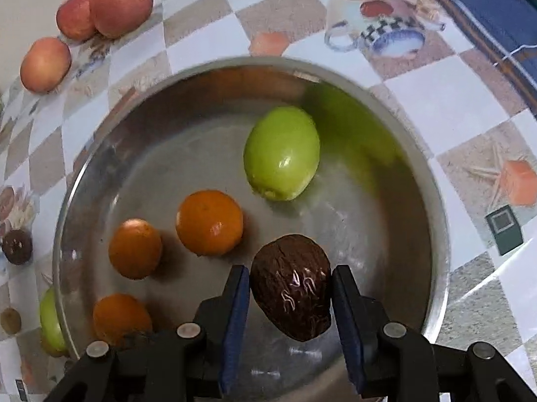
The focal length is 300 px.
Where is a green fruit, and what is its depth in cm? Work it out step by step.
Location: (281, 148)
Opposite edges: (282, 106), (282, 200)
Apparent span = 200 - 106 = 94 px
True span ≈ 4.7 cm
Depth = focal length · true span / apparent span = 300 · 4.7 / 94 = 15.0 cm
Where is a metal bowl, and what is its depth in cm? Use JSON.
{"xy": [372, 205], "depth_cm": 15.1}
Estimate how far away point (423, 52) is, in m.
0.18
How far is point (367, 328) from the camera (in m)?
0.08
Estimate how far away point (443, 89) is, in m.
0.17
